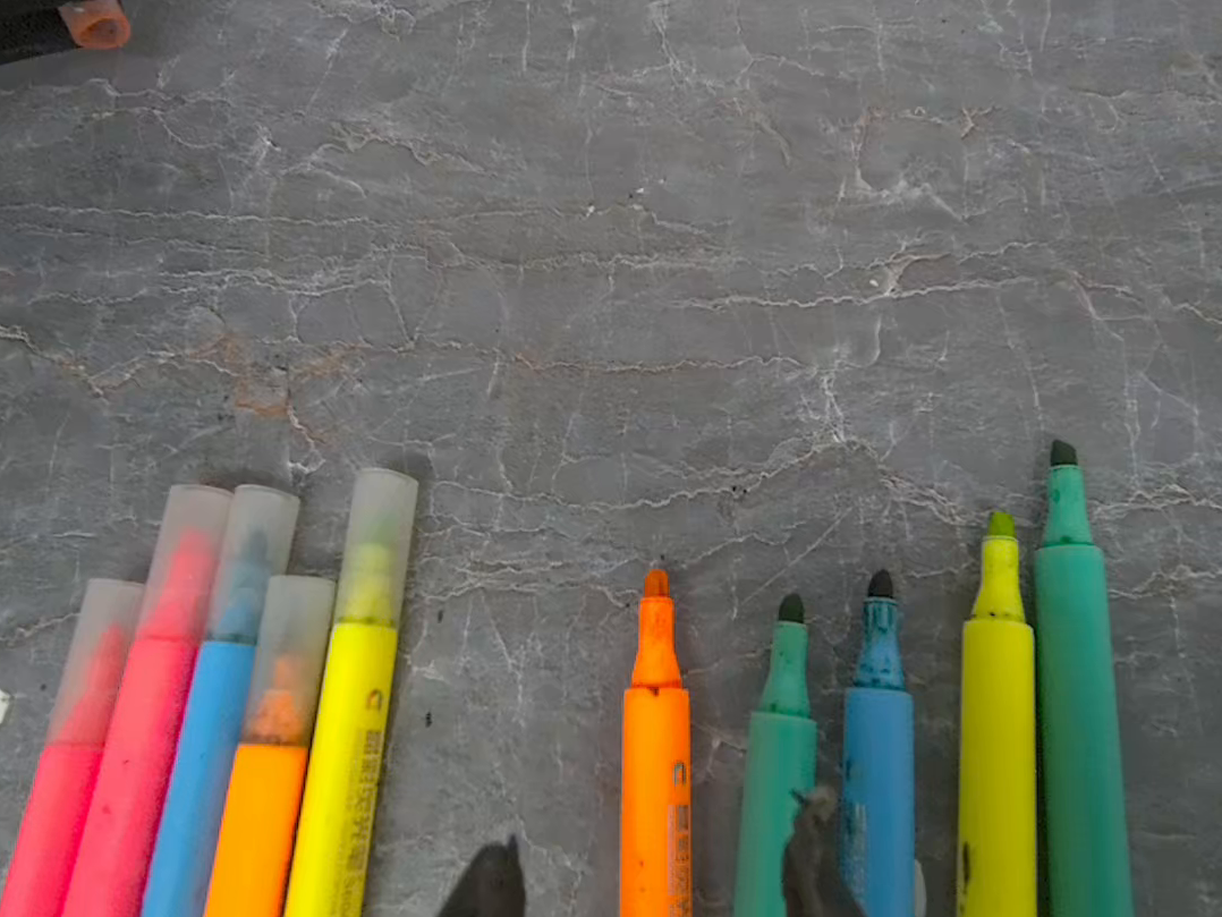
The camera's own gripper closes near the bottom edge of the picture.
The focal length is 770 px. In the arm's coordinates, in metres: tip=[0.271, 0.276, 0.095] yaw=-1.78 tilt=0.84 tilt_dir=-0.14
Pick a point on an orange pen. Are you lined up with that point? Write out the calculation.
Orange pen: pixel (653, 799)
Where the gripper would land if it went straight down: (662, 841)
Offset right in the picture ≈ -0.002 m
Offset up in the picture ≈ 0.008 m
Picture right, in the arm's axes = (cos(yaw), sin(yaw)) = (cos(-1.78), sin(-1.78)) = (-0.208, -0.978)
Picture up, in the arm's axes = (-sin(yaw), cos(yaw)) = (0.978, -0.208)
Move = offset right × picture right + offset up × picture up = -0.002 × (-0.208, -0.978) + 0.008 × (0.978, -0.208) = (0.008, 0.000) m
New position = tip + move = (0.271, 0.276) + (0.008, 0.000) = (0.279, 0.276) m
Length of the move = √(0.008² + 0.000²) = 0.008 m
Lined up (within 0.02 m)? 0.008 < 0.02, so yes
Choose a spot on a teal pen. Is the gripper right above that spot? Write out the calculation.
Teal pen: pixel (770, 740)
Where the gripper would land if it went straight down: (662, 841)
Offset right in the picture ≈ 0.024 m
Offset up in the picture ≈ 0.018 m
Picture right, in the arm's axes = (cos(yaw), sin(yaw)) = (cos(-1.78), sin(-1.78)) = (-0.208, -0.978)
Picture up, in the arm's axes = (-sin(yaw), cos(yaw)) = (0.978, -0.208)
Move = offset right × picture right + offset up × picture up = 0.024 × (-0.208, -0.978) + 0.018 × (0.978, -0.208) = (0.013, -0.027) m
New position = tip + move = (0.271, 0.276) + (0.013, -0.027) = (0.284, 0.249) m
Length of the move = √(0.013² + (-0.027)²) = 0.030 m
Lined up (within 0.02 m)? 0.030 ≥ 0.02, so no
